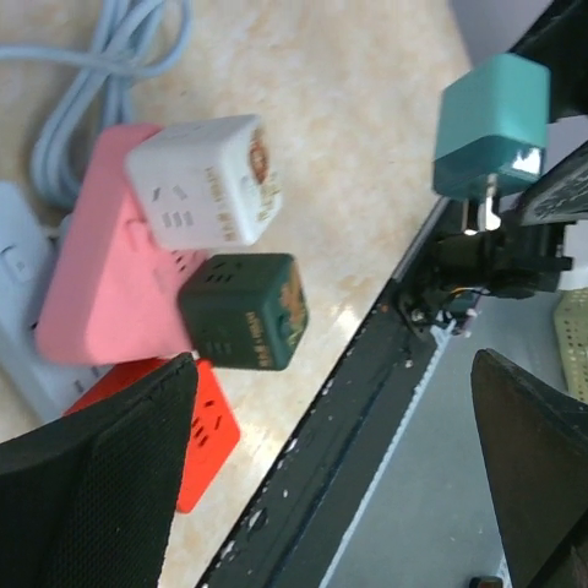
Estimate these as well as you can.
<question>Which way would a fan aimed from the white cube socket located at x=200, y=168 at the plug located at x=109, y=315 push the air, right or left as seen by the camera?</question>
<answer>left</answer>
<question>For a viewer looking at a mirror reflection of this photo, which item sits on the left-hand side, the white cube socket or the plug?</question>
<answer>the white cube socket</answer>
